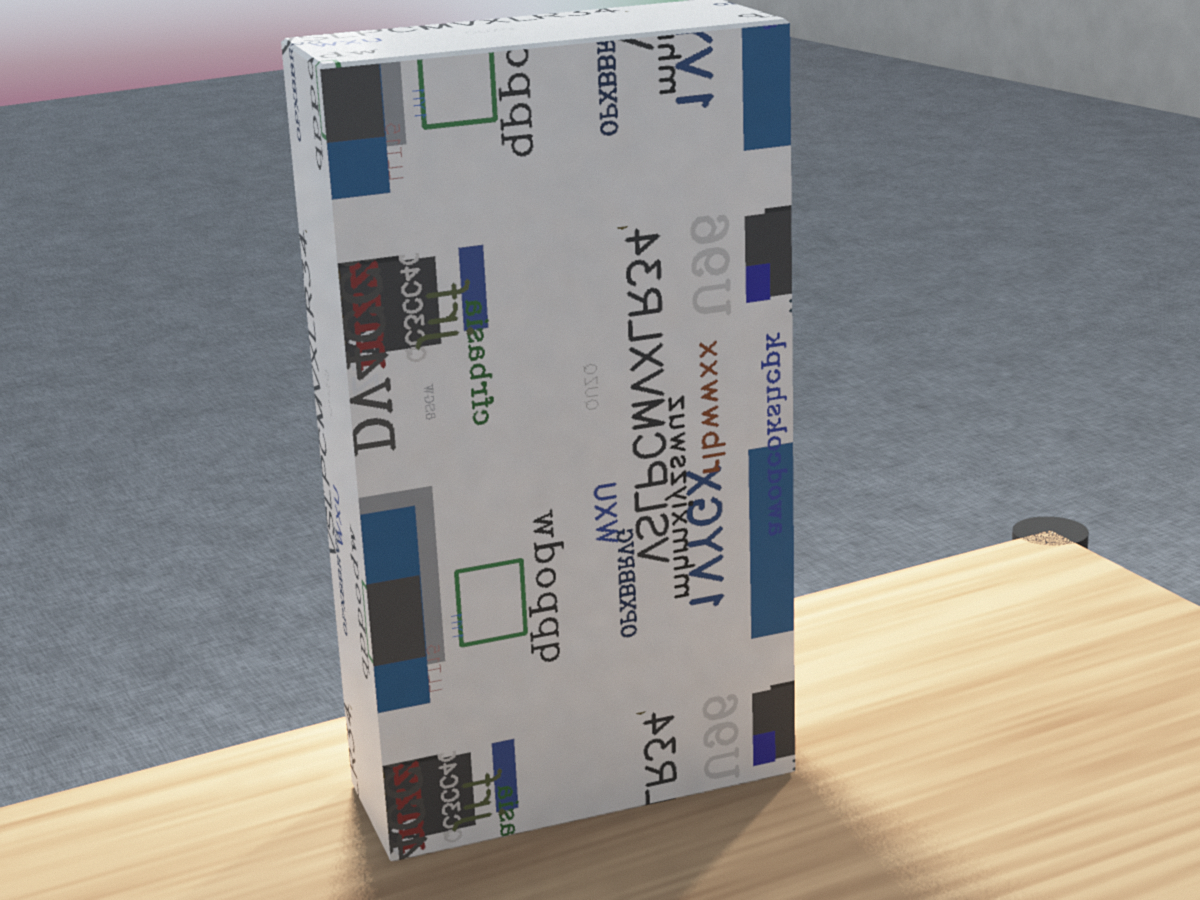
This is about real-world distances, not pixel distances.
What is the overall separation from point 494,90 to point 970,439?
6.428 feet

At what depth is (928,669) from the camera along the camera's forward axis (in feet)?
1.593

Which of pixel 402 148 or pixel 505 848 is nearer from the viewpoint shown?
pixel 402 148

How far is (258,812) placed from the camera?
43.5 cm

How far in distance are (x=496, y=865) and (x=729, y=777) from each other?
5.7cm

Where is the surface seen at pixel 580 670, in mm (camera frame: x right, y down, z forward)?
(-4, 46, 414)

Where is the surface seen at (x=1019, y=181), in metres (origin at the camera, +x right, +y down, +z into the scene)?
(0.722, -0.462, 3.445)

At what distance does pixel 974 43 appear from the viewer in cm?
440.2

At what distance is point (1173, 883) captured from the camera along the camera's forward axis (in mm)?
395

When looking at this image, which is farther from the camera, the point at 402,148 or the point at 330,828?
the point at 330,828

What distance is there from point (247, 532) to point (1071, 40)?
261.1cm

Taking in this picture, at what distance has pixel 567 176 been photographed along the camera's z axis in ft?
1.241

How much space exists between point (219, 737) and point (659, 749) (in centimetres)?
131.2

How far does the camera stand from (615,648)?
1.361 feet

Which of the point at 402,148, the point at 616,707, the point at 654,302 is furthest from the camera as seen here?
the point at 616,707

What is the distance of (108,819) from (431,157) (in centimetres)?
16.8

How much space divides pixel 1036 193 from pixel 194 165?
1590mm

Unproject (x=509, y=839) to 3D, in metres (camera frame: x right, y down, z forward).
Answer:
(-0.019, 0.082, 0.420)

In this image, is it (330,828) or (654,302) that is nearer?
(654,302)

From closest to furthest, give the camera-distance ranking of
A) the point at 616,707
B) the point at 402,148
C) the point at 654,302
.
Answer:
the point at 402,148 < the point at 654,302 < the point at 616,707

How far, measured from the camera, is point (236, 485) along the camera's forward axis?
223.4 centimetres

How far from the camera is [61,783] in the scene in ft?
5.320

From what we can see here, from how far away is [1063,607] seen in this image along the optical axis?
0.515 m
